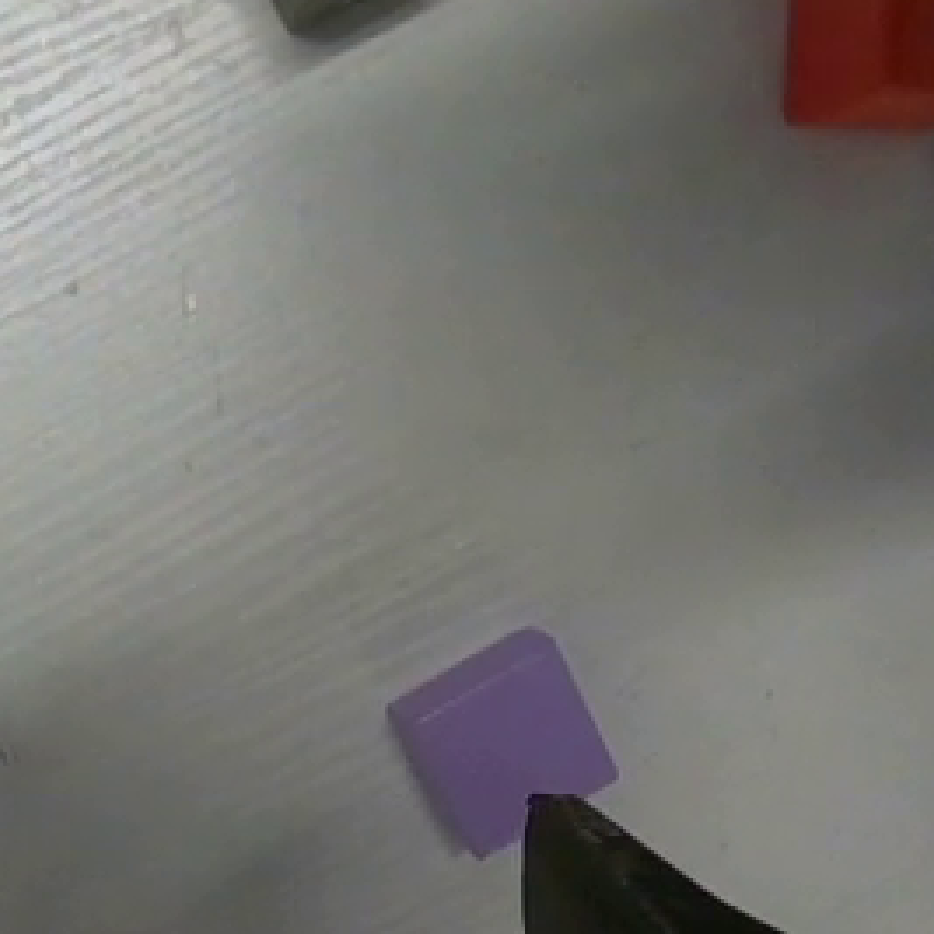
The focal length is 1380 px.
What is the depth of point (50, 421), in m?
0.230
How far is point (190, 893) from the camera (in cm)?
24.9
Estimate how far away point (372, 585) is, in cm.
24.4
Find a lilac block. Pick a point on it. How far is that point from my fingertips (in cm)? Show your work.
Where the fingertips would meet: at (218, 822), depth: about 14.9 cm
Lilac block: at (498, 732), depth: about 24.1 cm
Forward = object depth - fingertip depth = 24.1 - 14.9 = 9.2 cm
Right of the fingertips: about 4.6 cm
Down from the fingertips: about -0.5 cm
Straight-line distance = sqrt(forward^2 + right^2 + down^2) = sqrt(9.2^2 + 4.6^2 + (-0.5)^2) = 10.3 cm
